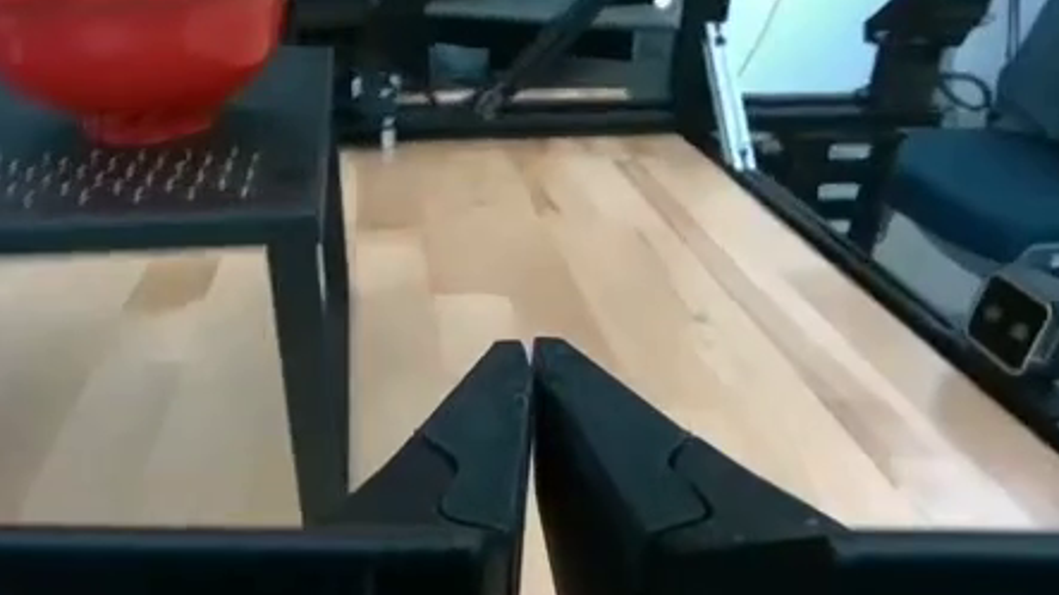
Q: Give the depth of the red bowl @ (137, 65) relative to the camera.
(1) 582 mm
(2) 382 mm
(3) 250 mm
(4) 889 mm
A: (3) 250 mm
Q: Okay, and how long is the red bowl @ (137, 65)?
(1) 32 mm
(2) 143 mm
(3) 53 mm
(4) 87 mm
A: (4) 87 mm
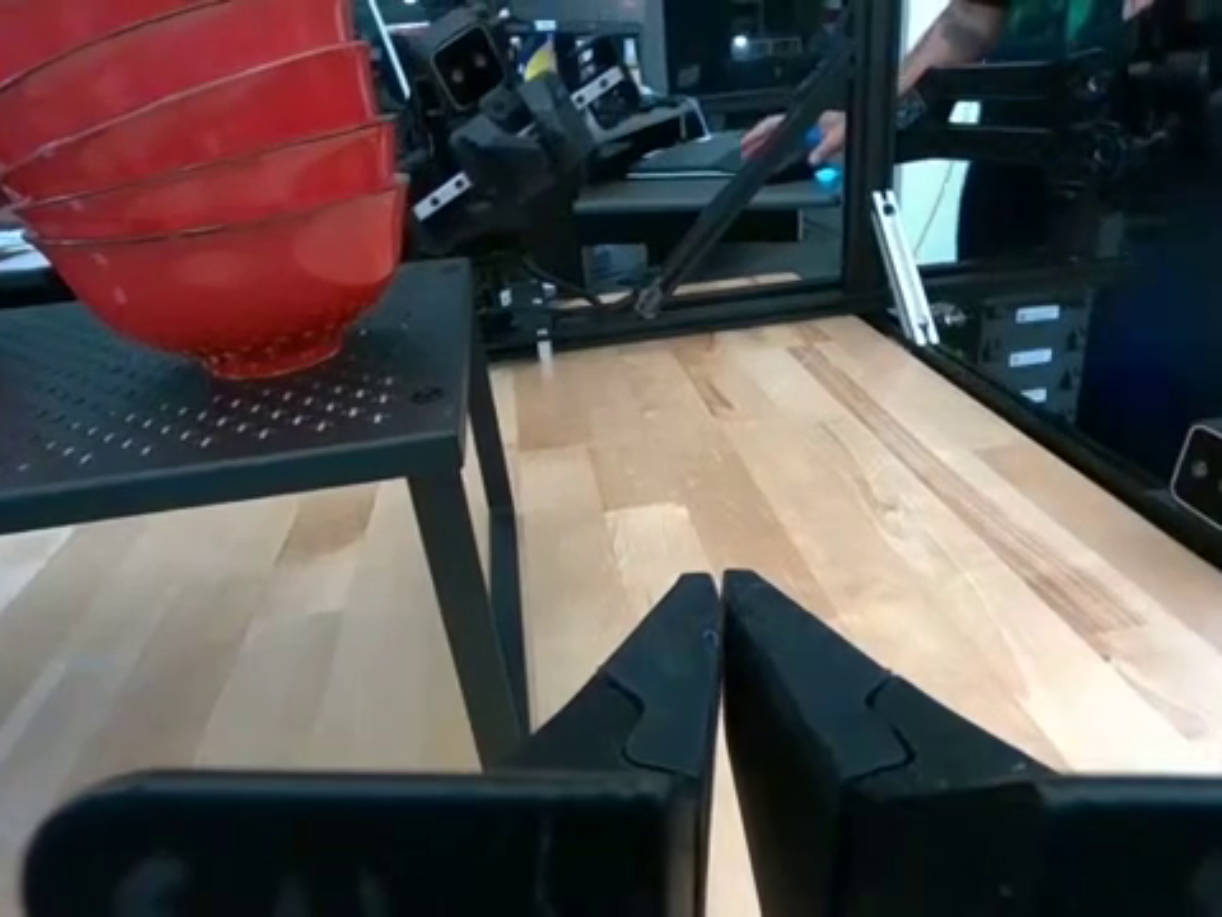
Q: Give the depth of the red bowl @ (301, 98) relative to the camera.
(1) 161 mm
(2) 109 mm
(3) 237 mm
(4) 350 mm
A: (3) 237 mm
